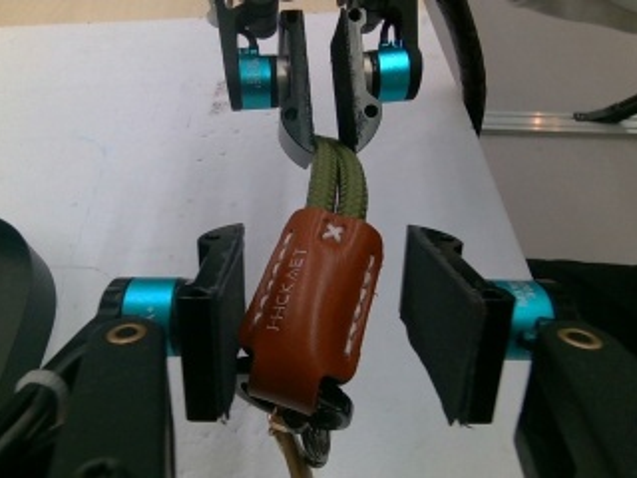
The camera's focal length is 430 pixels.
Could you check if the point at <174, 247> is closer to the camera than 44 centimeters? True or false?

True.

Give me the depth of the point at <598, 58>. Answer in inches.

49.0 inches.

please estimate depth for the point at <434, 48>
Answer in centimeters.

42.9 centimeters.

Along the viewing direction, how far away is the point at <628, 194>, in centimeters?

107.8 centimeters.

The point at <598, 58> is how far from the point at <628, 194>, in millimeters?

424 millimeters.

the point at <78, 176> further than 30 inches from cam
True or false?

False.

